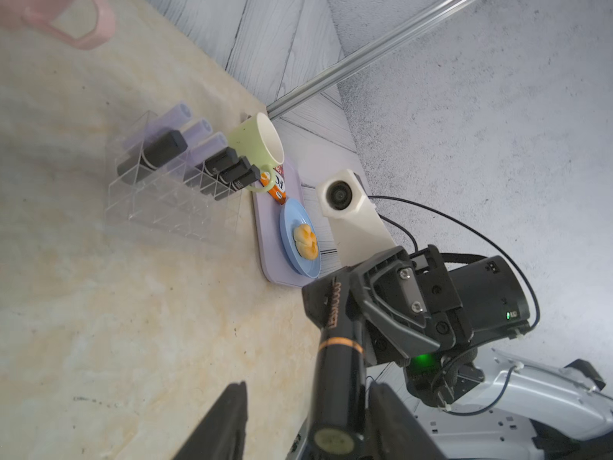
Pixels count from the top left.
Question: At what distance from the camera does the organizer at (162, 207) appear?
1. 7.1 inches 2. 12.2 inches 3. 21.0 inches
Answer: 2.

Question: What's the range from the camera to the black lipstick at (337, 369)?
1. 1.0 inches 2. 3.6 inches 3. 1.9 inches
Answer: 2.

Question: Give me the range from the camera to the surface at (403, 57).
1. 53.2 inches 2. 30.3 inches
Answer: 2.

